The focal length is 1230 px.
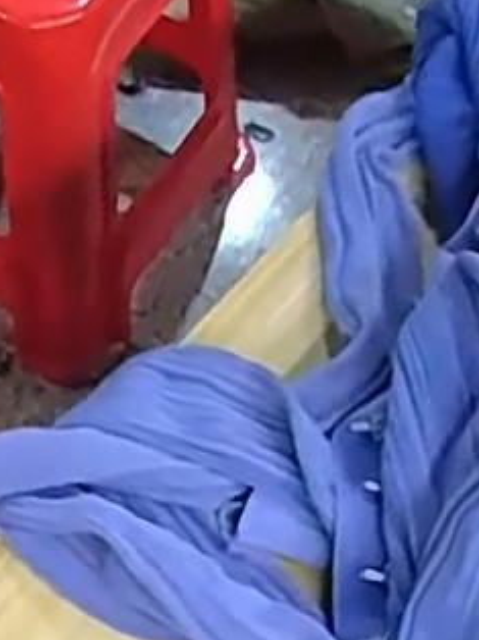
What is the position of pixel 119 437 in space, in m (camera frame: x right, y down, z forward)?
(-0.057, 0.055, 0.576)

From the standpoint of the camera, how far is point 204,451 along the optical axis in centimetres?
57.4

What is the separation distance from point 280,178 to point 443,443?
42.28 inches

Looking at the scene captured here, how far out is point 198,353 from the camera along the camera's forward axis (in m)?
0.612

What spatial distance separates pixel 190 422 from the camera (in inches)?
23.19

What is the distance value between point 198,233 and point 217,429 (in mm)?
1000

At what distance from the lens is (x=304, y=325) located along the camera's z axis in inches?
25.88

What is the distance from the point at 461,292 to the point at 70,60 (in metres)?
0.630

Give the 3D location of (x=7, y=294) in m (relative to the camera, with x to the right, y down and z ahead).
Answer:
(-0.250, -0.027, 1.302)

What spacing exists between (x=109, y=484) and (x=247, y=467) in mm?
65

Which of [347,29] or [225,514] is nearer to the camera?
[225,514]

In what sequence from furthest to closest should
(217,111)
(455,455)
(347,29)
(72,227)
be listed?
(347,29)
(217,111)
(72,227)
(455,455)

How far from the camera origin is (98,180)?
4.089 ft

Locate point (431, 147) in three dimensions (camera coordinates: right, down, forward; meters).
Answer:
(0.106, -0.096, 0.690)

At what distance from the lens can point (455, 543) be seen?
0.523m

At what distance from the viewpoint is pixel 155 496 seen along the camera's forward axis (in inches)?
22.54

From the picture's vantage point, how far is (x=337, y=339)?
2.076 feet

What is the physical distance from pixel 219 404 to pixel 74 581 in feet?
0.357

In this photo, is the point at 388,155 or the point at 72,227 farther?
the point at 72,227

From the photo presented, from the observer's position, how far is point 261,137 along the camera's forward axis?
5.263 feet

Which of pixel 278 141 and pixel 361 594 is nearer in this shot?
pixel 361 594

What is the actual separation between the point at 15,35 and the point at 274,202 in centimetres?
62.2

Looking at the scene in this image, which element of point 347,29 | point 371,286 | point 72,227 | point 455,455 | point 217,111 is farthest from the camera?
point 347,29
